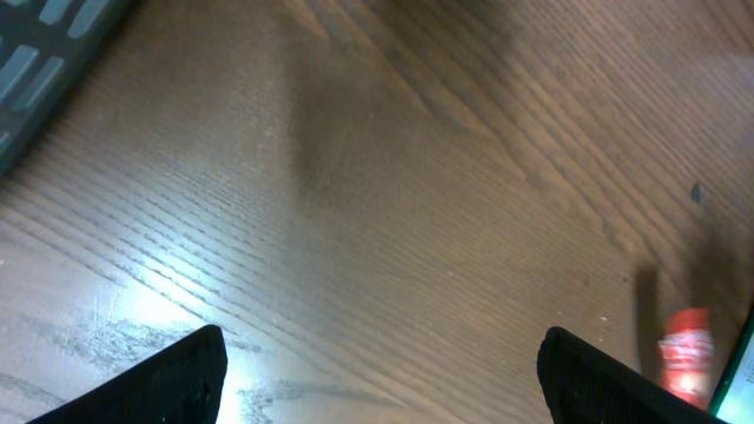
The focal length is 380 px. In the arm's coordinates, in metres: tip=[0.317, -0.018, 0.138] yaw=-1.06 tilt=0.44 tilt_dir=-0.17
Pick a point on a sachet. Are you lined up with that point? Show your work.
Sachet: pixel (686, 352)
Spot straight below the gripper: (310, 239)
Error right in the image ≈ 0.330 m
Error up in the image ≈ -0.115 m
Image right, in the arm's axes = (cos(yaw), sin(yaw)) = (cos(-1.06), sin(-1.06)) = (0.489, -0.872)
Image up, in the arm's axes = (-sin(yaw), cos(yaw)) = (0.872, 0.489)
Move = error right * image right + error up * image up = 0.330 * (0.489, -0.872) + (-0.115) * (0.872, 0.489) = (0.061, -0.344) m
Target = tip + move = (0.317, -0.018) + (0.061, -0.344) = (0.378, -0.362) m
Distance to move = sqrt(0.061^2 + (-0.344)^2) = 0.349 m
Lined up (within 0.02 m)? 0.349 >= 0.02, so no
